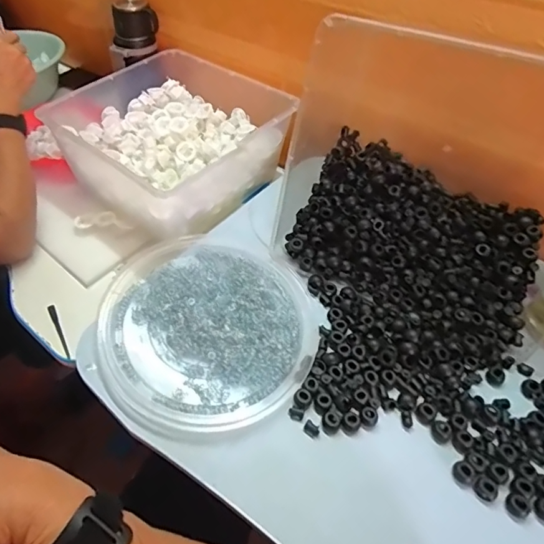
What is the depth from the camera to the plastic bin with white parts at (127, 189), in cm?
74.1
